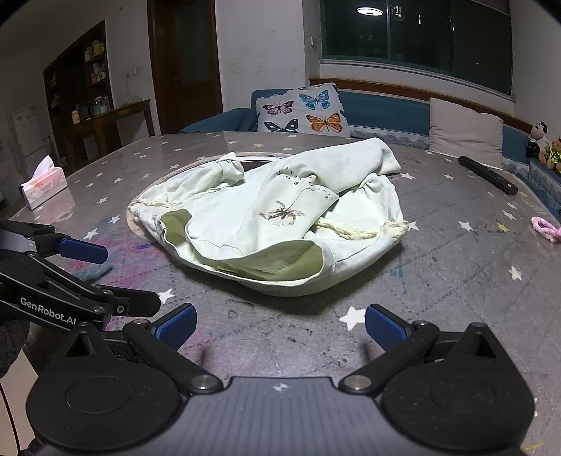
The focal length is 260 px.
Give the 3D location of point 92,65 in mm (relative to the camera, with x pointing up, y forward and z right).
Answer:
(2503, 2266, -2645)

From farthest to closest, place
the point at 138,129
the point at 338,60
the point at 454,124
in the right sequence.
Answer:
the point at 138,129 → the point at 338,60 → the point at 454,124

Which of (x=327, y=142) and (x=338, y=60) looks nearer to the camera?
(x=327, y=142)

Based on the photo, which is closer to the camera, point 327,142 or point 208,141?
point 327,142

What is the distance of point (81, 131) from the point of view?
1.90 meters

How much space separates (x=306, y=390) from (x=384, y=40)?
286.5cm

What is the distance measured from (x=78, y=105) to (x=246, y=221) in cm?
444.7

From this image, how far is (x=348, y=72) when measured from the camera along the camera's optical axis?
2.05m

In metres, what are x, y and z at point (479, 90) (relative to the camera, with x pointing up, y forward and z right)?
(1.457, 1.608, 1.901)

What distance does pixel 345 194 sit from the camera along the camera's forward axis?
1.085 ft

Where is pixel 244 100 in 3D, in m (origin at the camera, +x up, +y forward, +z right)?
(1.251, 2.036, -0.317)

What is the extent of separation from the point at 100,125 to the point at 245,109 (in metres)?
1.47

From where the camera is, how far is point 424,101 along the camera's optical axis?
148.5 centimetres

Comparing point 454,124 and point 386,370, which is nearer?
point 386,370

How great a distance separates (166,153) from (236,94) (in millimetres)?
1806

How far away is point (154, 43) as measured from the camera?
1.84 meters

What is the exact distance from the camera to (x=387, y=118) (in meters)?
1.60

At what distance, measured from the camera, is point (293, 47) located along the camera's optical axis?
163.8 centimetres

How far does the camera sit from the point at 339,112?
1558 millimetres

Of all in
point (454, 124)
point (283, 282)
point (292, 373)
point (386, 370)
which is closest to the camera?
point (386, 370)

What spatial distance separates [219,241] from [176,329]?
0.17 m

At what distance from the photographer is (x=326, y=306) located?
193 millimetres

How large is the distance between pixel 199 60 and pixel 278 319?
270.7cm
